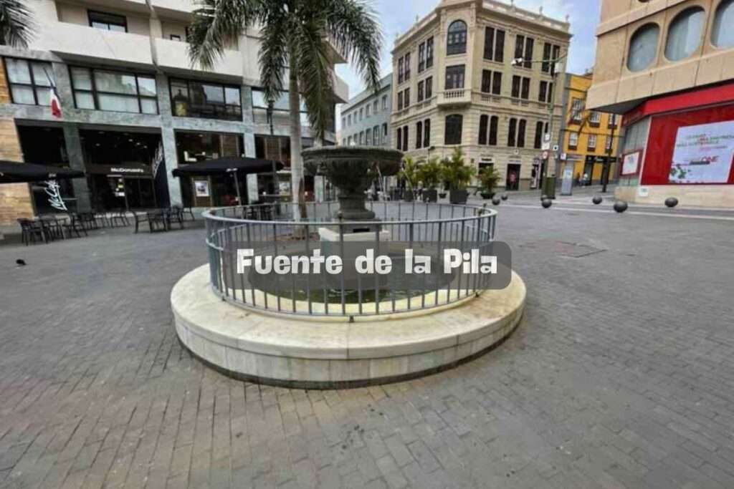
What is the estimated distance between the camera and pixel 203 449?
2131mm

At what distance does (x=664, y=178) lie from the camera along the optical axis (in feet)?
56.7

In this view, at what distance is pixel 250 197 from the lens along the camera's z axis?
2044 cm

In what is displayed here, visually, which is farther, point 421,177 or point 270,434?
point 421,177

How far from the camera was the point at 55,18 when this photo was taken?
50.9 feet

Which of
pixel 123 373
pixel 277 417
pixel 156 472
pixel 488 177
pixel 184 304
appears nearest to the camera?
pixel 156 472

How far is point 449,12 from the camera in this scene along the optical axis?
3077 cm

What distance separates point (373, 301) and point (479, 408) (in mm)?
1696

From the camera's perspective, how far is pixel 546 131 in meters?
35.3

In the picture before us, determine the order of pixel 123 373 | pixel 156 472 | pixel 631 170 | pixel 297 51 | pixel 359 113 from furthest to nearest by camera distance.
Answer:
pixel 359 113, pixel 631 170, pixel 297 51, pixel 123 373, pixel 156 472

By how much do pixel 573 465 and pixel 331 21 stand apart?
10.0m

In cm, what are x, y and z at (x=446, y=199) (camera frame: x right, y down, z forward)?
(686, -391, 2730)

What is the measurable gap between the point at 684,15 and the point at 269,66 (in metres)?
21.6

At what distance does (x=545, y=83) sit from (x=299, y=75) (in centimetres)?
3630

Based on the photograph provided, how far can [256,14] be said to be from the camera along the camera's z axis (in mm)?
8016

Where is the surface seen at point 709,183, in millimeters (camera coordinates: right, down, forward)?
(17030, -3032, 15688)

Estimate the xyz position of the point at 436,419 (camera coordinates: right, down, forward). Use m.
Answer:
(0.52, 1.32, 2.38)

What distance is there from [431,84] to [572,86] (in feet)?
55.8

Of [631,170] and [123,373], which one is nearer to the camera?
[123,373]

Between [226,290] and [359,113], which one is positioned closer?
[226,290]

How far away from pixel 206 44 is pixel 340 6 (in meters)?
3.58

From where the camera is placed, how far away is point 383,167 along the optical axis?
5508 mm

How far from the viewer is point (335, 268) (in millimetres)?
4613
